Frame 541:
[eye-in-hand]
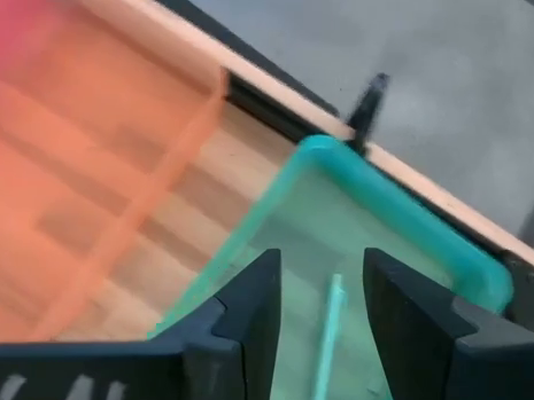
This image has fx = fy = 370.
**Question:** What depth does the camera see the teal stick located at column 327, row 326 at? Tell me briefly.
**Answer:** I'd estimate 0.308 m.

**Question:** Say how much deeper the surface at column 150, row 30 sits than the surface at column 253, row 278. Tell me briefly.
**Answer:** That's about 0.219 m.

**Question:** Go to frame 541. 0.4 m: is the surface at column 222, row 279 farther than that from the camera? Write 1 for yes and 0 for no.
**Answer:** 0

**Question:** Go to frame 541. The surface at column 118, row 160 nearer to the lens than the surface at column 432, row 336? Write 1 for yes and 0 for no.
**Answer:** 0

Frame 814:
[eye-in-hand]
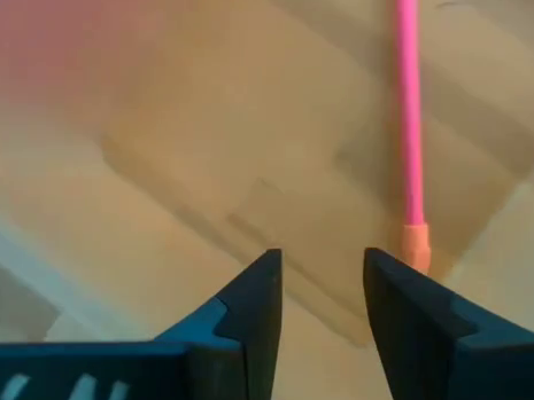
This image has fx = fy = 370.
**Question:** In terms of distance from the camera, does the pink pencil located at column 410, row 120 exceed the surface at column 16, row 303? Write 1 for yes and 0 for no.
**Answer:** 0

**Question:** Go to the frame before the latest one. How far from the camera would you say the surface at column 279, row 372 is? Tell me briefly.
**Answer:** Maybe 0.306 m.

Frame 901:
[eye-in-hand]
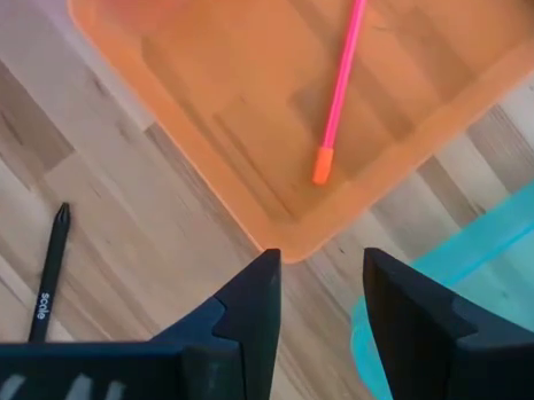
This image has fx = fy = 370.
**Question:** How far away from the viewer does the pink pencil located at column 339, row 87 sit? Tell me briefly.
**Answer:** Somewhere near 0.253 m.

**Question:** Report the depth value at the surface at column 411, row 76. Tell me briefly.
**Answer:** 0.256 m.

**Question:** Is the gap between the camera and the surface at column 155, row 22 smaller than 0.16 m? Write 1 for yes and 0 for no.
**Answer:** 0

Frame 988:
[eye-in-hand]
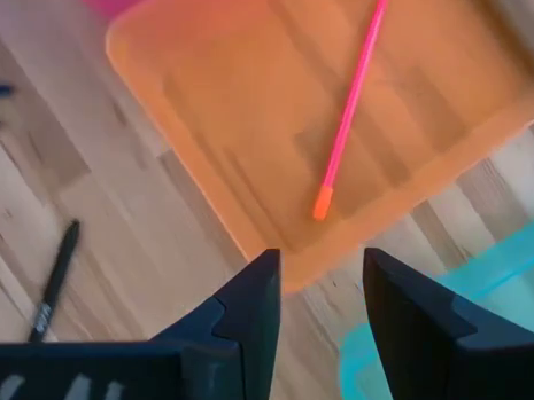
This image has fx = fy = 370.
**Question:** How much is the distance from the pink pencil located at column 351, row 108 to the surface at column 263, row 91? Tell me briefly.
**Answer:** Around 0.068 m.

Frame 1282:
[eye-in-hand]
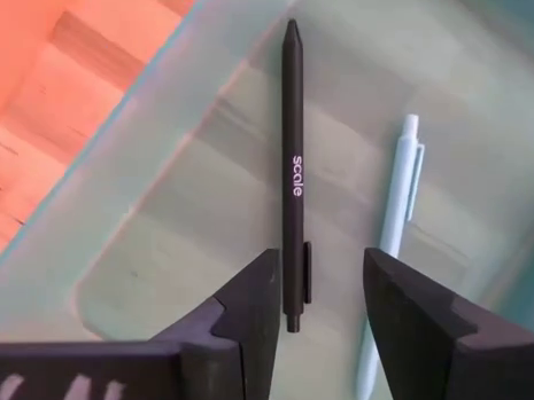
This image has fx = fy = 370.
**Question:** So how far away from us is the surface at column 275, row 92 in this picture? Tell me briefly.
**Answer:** Its depth is about 0.180 m.

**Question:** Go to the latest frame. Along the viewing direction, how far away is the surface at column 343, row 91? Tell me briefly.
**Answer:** I'd say 0.181 m.

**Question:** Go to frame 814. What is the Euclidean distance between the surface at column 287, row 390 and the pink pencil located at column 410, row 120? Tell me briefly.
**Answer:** My estimate is 0.137 m.

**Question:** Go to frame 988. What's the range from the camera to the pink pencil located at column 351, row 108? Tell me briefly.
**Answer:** Depth: 0.276 m.

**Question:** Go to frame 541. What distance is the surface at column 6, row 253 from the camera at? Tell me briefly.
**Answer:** Looks like 0.317 m.

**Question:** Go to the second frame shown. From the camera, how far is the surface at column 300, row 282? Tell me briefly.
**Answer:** Looks like 0.171 m.

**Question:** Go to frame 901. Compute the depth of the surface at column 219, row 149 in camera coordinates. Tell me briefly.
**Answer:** 0.264 m, roughly.

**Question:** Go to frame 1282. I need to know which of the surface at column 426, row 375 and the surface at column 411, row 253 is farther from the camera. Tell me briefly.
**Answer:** The surface at column 411, row 253, I'd say.

